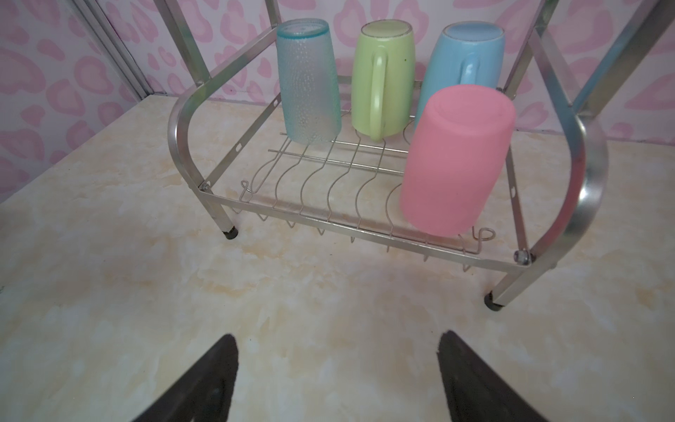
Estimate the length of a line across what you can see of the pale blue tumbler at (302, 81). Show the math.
True size ≈ 6.8 cm
Opposite edges: (279, 84), (336, 77)
Size in pixels = √((336 - 279)² + (84 - 77)²) = 57 px
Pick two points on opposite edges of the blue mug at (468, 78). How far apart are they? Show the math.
True size ≈ 7.1 cm
Opposite edges: (427, 68), (496, 85)
Size in pixels = √((496 - 427)² + (85 - 68)²) = 71 px
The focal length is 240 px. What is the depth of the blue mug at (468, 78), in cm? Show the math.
Depth = focal length × true size / size in pixels = 240 × 7.1 / 71 = 24.0 cm
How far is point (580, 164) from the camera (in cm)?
14.1
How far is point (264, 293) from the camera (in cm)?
26.1
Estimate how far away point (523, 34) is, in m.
0.33
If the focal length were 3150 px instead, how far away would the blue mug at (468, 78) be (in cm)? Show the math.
Depth = focal length × true size / size in pixels = 3150 × 7.1 / 71 = 315.0 cm
